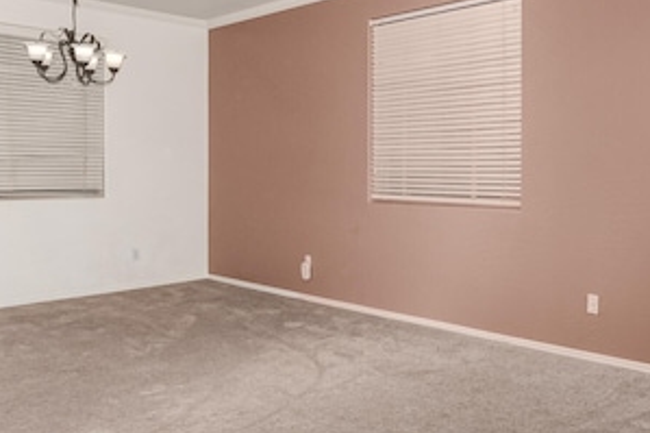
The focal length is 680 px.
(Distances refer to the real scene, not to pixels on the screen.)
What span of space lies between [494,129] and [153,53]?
3.87 metres

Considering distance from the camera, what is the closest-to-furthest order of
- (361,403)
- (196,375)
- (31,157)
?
(361,403), (196,375), (31,157)

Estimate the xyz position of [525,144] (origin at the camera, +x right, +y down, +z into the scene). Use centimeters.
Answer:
(133, -48, 437)

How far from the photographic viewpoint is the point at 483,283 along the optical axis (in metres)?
4.69

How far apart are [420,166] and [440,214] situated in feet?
1.36

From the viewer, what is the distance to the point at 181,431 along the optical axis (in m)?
3.33

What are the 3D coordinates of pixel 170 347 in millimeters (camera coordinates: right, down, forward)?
(-965, 846, 4856)

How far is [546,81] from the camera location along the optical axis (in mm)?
4204

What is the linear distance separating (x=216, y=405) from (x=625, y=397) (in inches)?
81.6

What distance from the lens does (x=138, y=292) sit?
22.5ft

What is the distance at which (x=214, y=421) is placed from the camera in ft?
11.2

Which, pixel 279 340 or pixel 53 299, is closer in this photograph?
pixel 279 340

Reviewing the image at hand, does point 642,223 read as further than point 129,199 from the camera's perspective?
No

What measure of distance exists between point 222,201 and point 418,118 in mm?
2819

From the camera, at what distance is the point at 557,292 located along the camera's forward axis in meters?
4.22

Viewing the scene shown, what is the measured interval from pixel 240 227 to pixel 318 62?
193cm

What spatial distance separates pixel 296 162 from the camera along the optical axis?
6.32m

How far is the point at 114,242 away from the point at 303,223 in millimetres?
1890

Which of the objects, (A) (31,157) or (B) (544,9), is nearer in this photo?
(B) (544,9)

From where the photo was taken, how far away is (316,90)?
6.05m

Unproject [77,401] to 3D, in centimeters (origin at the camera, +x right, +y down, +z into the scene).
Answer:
(-121, 92, 386)

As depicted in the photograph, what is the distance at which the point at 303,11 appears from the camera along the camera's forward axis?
20.2ft

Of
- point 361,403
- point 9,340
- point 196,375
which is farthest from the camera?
point 9,340
